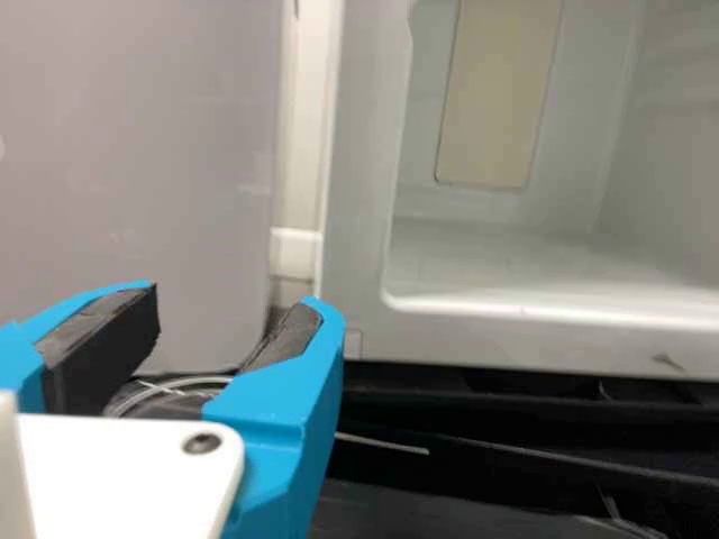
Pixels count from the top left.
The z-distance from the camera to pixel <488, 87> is 18.6 in.
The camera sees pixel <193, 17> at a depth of 9.5 in.
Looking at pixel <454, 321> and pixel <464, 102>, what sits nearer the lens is pixel <454, 321>.
